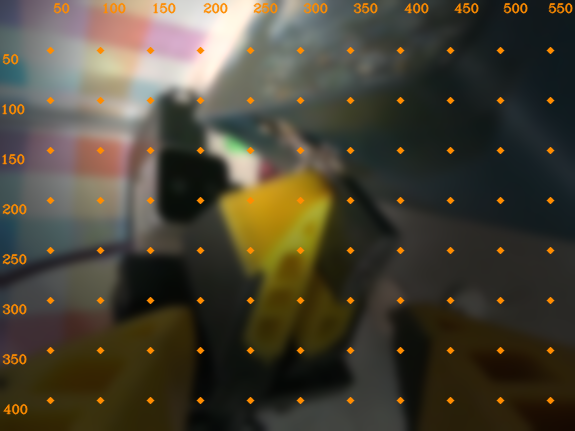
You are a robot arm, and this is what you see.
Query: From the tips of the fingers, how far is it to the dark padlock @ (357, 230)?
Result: ~0.048 meters.
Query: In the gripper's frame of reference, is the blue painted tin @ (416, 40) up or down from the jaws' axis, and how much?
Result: Up: 0.056 meters.
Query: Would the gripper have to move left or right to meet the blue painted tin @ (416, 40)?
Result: Right.
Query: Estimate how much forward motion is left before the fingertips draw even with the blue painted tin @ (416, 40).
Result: ~0.023 meters.
